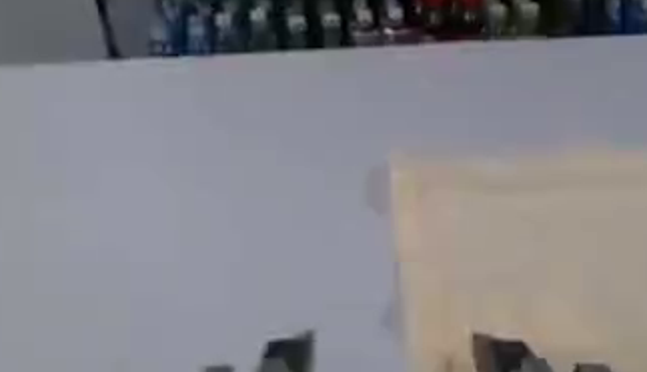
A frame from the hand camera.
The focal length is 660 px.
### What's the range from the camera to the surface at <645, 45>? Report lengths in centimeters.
About 63.3 centimetres

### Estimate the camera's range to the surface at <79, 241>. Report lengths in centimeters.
About 44.1 centimetres

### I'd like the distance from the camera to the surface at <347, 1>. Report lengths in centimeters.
About 149.2 centimetres

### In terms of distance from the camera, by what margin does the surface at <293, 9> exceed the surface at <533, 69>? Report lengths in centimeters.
About 84.7 centimetres

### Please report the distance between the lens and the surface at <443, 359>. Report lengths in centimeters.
About 33.6 centimetres

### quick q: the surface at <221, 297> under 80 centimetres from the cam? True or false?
True

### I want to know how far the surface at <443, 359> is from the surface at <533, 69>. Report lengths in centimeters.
About 35.8 centimetres

